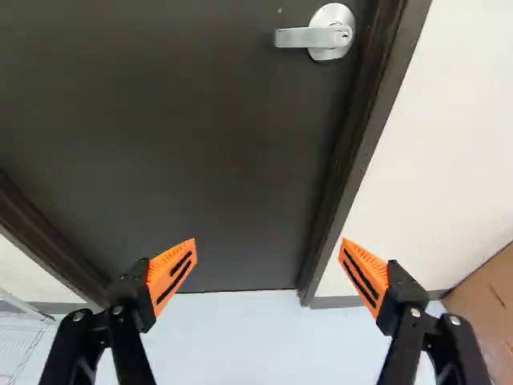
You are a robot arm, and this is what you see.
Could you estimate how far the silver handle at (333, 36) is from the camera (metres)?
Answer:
0.294
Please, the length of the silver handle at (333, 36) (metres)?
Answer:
0.121
